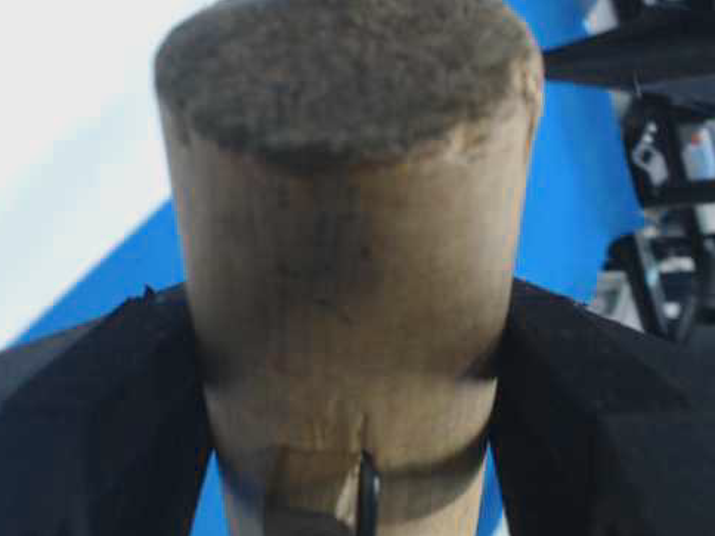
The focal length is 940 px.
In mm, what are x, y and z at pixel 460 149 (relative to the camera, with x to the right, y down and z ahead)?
(9, -11, 86)

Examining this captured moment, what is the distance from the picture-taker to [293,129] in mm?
85

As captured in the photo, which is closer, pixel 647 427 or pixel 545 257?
pixel 647 427

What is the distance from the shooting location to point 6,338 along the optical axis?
0.290 meters

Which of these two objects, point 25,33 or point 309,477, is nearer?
point 309,477

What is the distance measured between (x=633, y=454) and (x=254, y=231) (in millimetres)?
42

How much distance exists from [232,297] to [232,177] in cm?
1.7

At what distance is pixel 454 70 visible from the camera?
9.2cm

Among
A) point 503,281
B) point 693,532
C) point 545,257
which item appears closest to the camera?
point 693,532

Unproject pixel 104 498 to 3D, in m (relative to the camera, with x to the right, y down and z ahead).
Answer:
(-0.029, 0.026, 0.106)

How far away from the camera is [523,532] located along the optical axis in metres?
0.132

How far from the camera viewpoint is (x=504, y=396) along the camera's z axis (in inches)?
5.32

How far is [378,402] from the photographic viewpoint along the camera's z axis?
10.7cm

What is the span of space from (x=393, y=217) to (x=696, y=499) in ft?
0.126

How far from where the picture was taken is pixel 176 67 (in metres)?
0.093

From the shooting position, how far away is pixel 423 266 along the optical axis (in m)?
0.094

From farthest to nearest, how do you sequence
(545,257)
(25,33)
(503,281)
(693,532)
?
(545,257) → (25,33) → (503,281) → (693,532)

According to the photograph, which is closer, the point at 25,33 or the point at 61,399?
the point at 61,399

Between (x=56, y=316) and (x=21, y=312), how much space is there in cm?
1.5

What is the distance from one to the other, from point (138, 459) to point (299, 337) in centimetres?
3.3

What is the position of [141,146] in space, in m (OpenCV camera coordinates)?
(-0.079, -0.044, 0.342)

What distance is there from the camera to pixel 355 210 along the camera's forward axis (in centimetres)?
8.7
